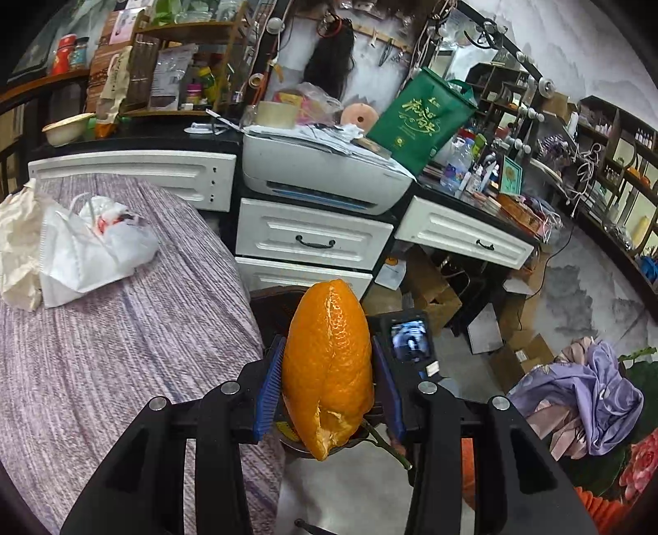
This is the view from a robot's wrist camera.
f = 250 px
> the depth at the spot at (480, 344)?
1.311 m from the camera.
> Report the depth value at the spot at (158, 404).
Approximately 0.062 m.
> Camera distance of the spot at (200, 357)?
It's about 0.163 m away.
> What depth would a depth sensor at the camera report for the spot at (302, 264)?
The spot at (302, 264) sits about 0.750 m away.
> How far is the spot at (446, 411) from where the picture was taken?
It's about 0.063 m away.
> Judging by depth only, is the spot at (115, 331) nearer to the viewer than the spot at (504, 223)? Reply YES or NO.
YES
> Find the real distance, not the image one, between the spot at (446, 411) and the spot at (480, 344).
It comes to 1.576 m.
